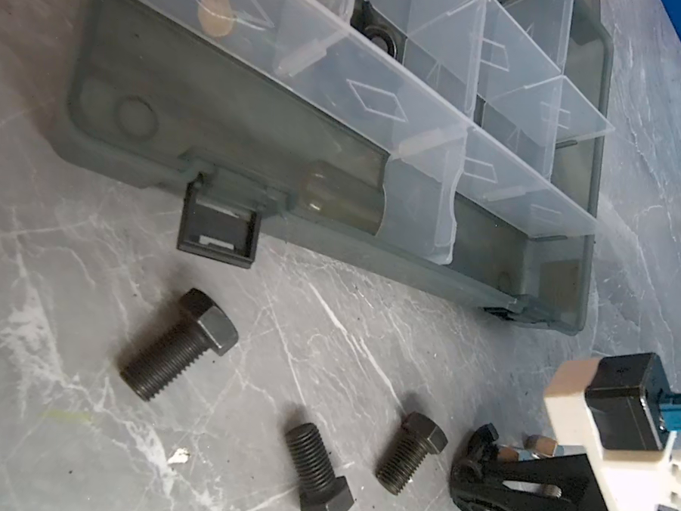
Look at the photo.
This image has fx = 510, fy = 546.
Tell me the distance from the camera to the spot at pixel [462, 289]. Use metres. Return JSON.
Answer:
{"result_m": 0.260}
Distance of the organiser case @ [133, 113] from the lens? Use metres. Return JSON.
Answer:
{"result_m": 0.207}
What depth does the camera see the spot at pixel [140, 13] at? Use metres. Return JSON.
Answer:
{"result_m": 0.211}
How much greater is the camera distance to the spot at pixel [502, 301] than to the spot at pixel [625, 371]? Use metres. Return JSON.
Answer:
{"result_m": 0.069}
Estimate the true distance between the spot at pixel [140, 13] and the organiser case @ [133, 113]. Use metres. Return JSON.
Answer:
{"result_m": 0.035}
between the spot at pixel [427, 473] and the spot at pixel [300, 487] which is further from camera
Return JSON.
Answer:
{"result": "spot at pixel [427, 473]"}
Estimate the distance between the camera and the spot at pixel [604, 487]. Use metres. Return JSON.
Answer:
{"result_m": 0.206}
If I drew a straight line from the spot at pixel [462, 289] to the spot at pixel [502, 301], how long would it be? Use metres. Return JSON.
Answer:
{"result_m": 0.027}
